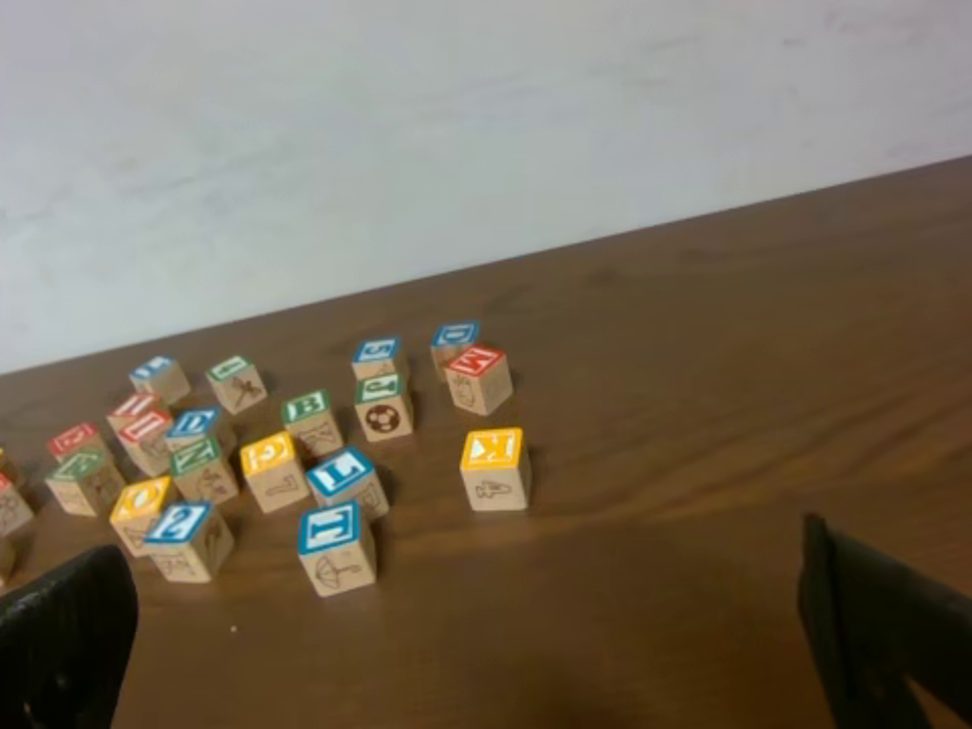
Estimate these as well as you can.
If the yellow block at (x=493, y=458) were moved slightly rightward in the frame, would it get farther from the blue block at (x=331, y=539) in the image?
Yes
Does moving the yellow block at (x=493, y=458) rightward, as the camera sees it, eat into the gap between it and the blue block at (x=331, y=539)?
No
